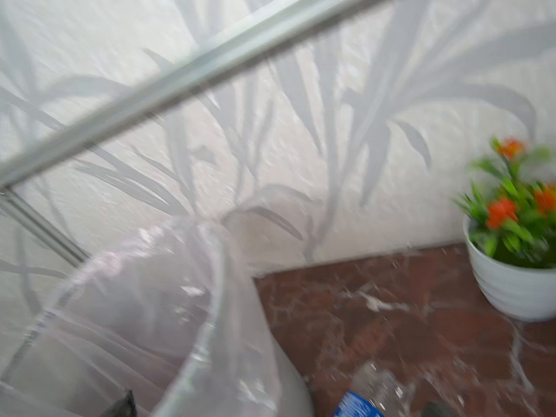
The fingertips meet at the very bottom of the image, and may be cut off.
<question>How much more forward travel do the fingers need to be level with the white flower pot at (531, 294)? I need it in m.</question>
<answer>About 0.198 m.</answer>
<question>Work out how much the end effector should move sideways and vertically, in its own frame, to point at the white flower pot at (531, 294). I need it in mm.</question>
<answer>Right: 285 mm, down: 99 mm.</answer>
